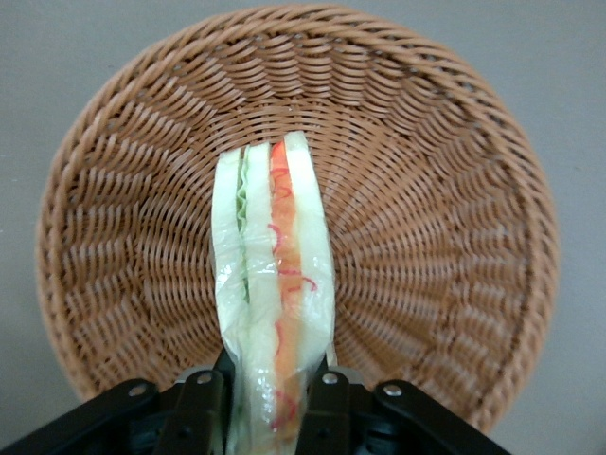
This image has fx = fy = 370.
Say the depth of the spot at pixel column 487, row 438. Answer in m.
0.090 m
Which is closer: the spot at pixel column 180, row 102, the spot at pixel column 258, row 362?
The spot at pixel column 258, row 362
In three-dimensional space, how far apart are the spot at pixel column 180, row 102 and the spot at pixel column 209, row 191 in m?
0.058 m
Find the depth of the spot at pixel column 336, row 82. Answer in m.
0.215 m
